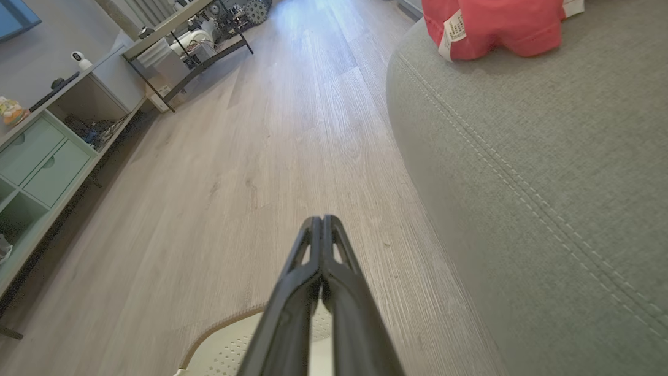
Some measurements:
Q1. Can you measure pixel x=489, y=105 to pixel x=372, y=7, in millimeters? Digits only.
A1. 1678

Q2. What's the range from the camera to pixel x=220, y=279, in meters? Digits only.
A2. 0.79

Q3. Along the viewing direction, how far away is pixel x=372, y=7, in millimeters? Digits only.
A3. 1638

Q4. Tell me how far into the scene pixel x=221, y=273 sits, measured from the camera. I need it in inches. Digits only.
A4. 31

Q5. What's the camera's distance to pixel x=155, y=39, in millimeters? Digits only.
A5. 1839

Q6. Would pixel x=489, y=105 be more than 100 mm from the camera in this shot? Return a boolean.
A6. True

